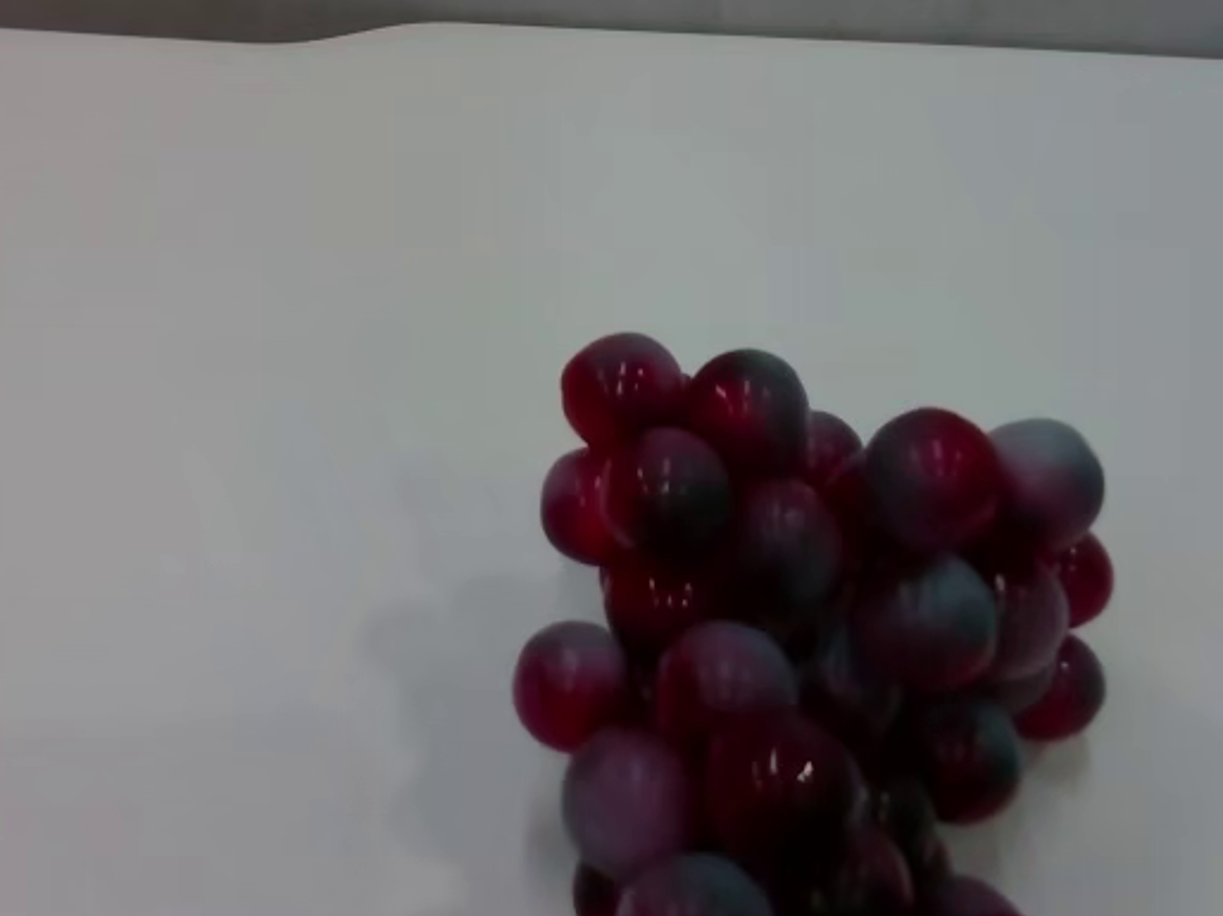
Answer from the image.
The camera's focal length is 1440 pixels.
Looking through the camera, the grape located at (569, 672) is about 8.7 inches away.
From the image, the width of the grape located at (569, 672) is estimated at 0.7 inches.
